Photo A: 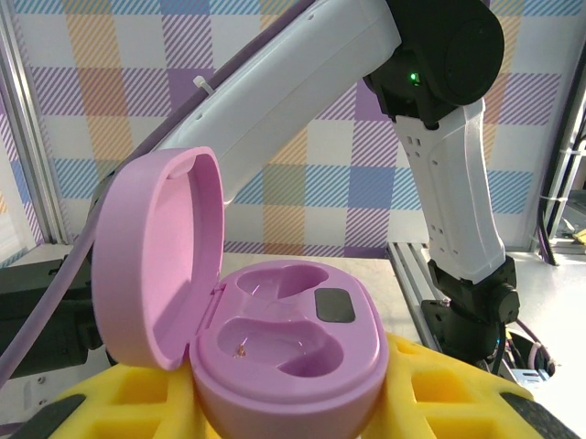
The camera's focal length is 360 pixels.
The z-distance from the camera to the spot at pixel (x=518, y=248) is 737 mm.
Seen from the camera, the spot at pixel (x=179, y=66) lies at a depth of 662 mm.
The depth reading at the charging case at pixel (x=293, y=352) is 72 mm.
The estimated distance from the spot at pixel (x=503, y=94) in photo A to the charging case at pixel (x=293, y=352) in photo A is 728 mm.
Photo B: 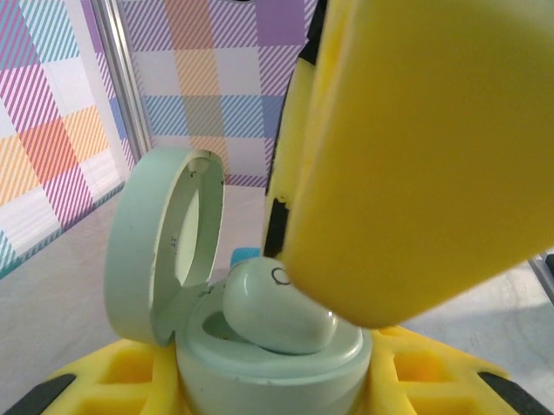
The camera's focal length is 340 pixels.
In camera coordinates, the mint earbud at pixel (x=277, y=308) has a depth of 56 mm.
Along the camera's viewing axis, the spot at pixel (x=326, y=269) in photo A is 101 mm out.
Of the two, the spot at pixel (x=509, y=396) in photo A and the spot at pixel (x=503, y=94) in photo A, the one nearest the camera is the spot at pixel (x=509, y=396) in photo A.
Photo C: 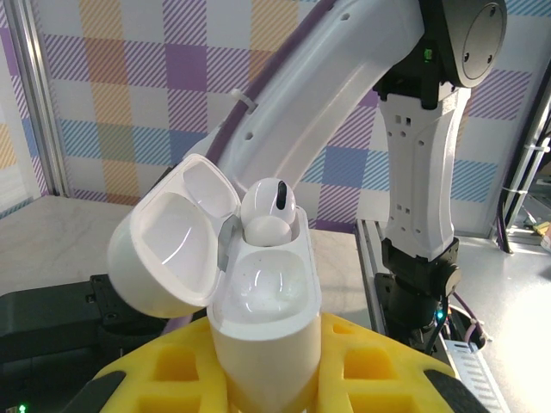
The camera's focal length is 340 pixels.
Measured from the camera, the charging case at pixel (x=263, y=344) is 53 mm away.
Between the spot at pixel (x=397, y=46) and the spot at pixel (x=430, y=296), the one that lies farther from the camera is the spot at pixel (x=430, y=296).
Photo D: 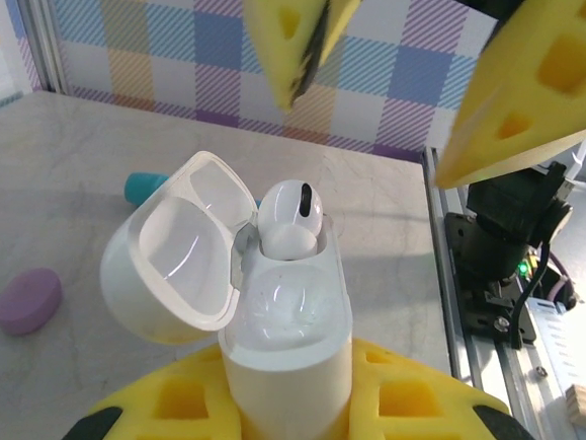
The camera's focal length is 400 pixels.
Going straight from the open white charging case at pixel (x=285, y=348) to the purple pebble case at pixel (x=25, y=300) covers 360 mm.
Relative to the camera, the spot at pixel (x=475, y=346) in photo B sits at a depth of 348 mm.
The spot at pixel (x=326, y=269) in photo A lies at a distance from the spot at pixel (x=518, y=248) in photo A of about 790 mm.
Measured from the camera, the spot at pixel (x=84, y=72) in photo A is 676 mm away.
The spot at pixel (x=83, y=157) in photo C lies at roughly 813 mm from the camera.
